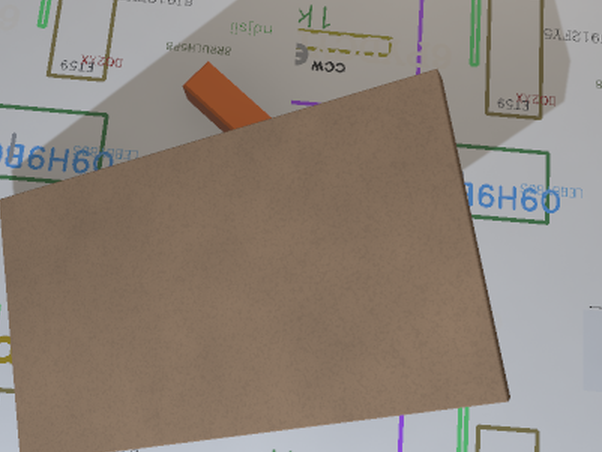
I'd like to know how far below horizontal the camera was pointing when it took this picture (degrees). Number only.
79
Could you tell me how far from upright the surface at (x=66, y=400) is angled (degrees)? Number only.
67
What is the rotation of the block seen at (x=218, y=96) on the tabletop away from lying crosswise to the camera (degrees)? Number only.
43
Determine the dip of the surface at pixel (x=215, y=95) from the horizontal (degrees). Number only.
0
